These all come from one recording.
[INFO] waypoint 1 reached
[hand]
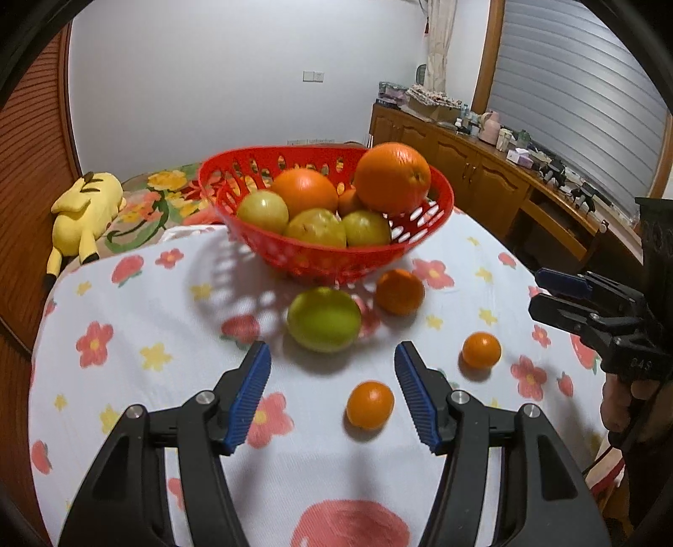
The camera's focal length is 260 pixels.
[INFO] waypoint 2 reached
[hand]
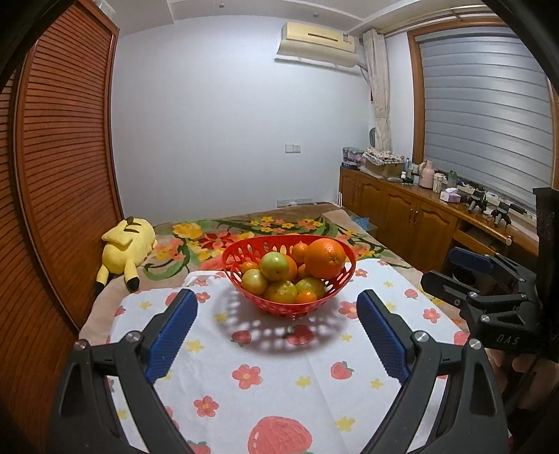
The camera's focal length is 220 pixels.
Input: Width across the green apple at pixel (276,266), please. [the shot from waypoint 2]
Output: Just about 5.1 cm.
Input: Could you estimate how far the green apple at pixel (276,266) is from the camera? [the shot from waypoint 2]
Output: That's 35.7 cm.
